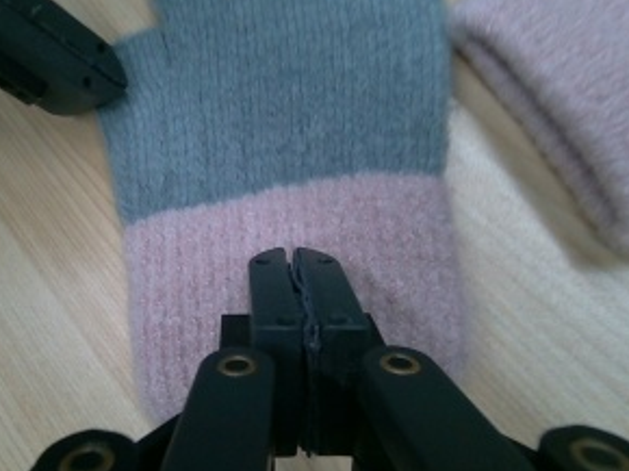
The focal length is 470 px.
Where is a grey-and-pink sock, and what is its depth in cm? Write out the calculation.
Pixel: (276, 129)
Edge pixels: (120, 207), (445, 190)
Apparent size = sqrt((445 - 120)^2 + (207 - 190)^2) = 325 px
Actual size ≈ 9.1 cm
Depth = focal length * actual size / apparent size = 470 * 9.1 / 325 = 13.2 cm
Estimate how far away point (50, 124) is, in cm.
15.3
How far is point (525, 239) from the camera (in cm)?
11.7
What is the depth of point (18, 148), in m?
0.15
